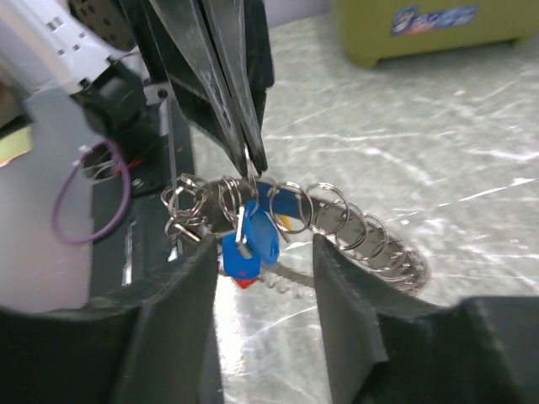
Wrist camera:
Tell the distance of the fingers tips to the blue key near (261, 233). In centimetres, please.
0.6
